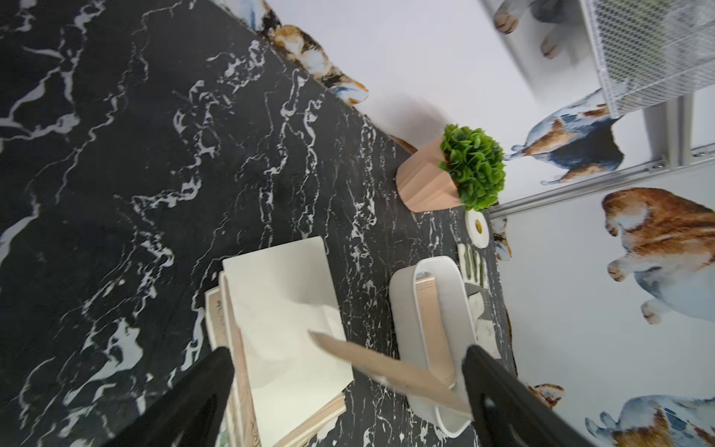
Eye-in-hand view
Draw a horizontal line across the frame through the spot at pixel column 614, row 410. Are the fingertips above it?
yes
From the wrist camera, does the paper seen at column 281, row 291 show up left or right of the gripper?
left
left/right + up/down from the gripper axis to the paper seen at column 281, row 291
82 millimeters left / 120 millimeters down
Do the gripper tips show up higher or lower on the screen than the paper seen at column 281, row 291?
lower
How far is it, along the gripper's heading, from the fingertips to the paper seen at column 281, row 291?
about 169 millimeters
